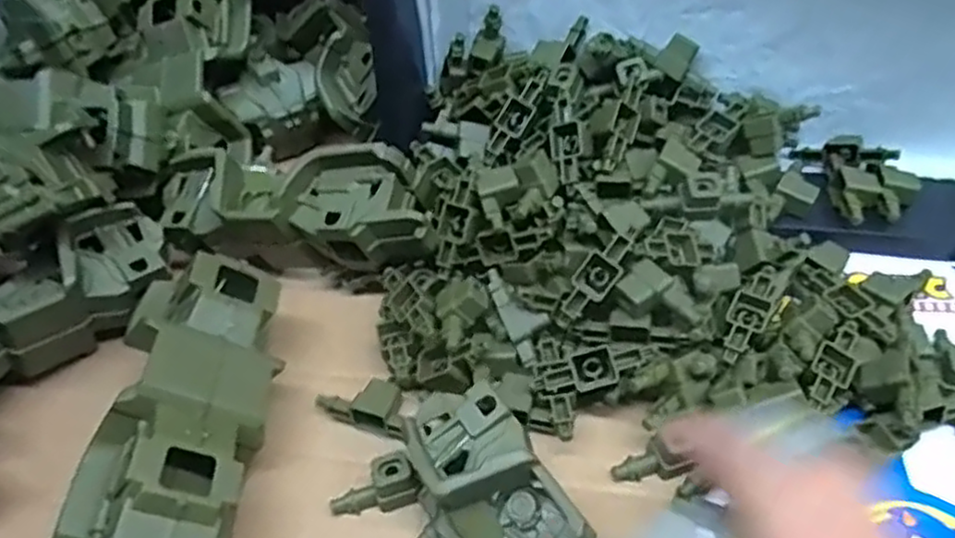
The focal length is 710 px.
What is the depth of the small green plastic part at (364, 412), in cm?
40.4
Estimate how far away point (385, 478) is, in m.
0.356
